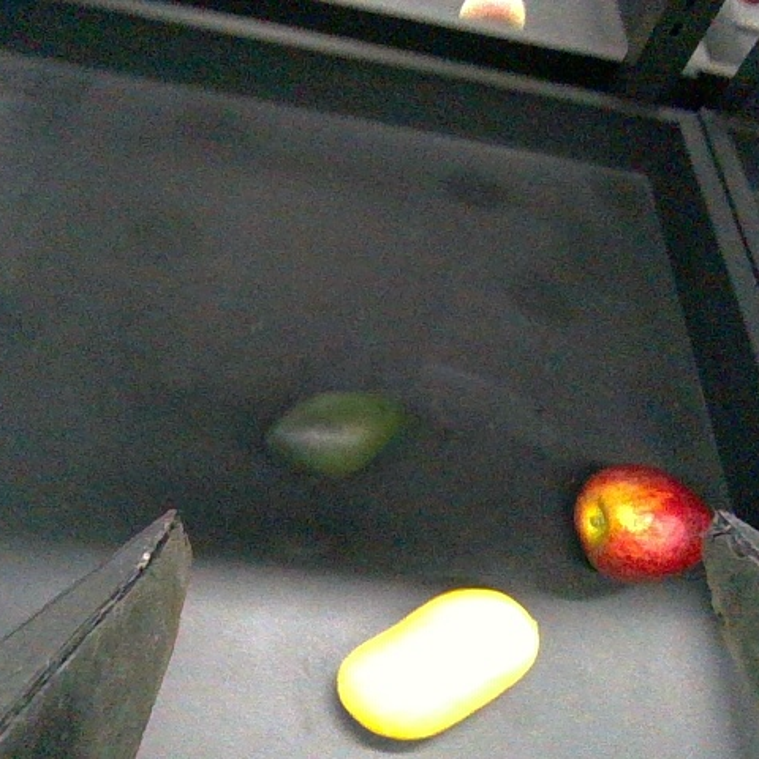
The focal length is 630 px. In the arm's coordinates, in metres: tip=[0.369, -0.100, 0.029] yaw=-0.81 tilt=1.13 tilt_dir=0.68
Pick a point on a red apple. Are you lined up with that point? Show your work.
Red apple: pixel (641, 524)
Spot straight below the gripper: (299, 731)
Gap right in the image ≈ 0.194 m
Gap up in the image ≈ 0.109 m
Image right, in the arm's axes = (cos(yaw), sin(yaw)) = (cos(-0.81), sin(-0.81)) = (0.689, -0.724)
Image up, in the arm's axes = (-sin(yaw), cos(yaw)) = (0.724, 0.689)
Move = gap right × image right + gap up × image up = 0.194 × (0.689, -0.724) + 0.109 × (0.724, 0.689) = (0.213, -0.065) m
Goal = tip + move = (0.369, -0.100) + (0.213, -0.065) = (0.582, -0.165) m
Distance to move = √(0.213² + (-0.065)²) = 0.223 m
Lined up (within 0.02 m)? 0.223 ≥ 0.02, so no
